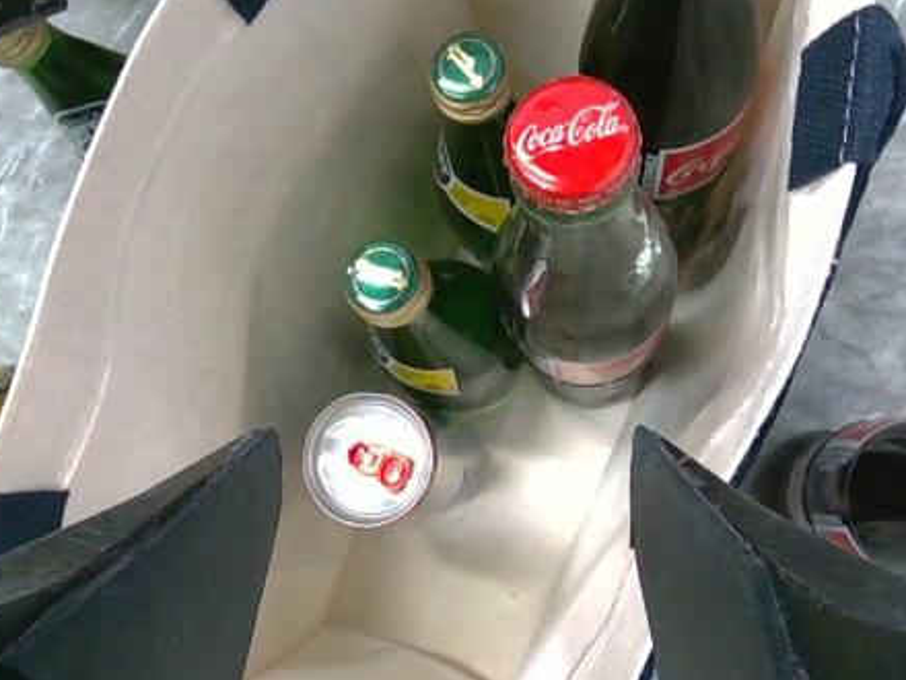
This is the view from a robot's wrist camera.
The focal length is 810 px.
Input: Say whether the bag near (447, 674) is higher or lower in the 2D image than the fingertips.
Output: Lower
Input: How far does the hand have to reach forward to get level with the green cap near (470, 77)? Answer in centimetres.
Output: 16.2 cm
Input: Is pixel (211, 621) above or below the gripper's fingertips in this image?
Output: Below
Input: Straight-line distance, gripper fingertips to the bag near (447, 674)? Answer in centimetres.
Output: 26.7 cm
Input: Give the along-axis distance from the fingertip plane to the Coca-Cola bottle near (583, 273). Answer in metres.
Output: 0.075 m
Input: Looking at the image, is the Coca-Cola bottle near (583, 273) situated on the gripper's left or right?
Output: Right
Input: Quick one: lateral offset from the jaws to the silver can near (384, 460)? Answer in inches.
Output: 1.2 in to the left
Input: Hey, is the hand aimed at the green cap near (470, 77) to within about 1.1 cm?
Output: No
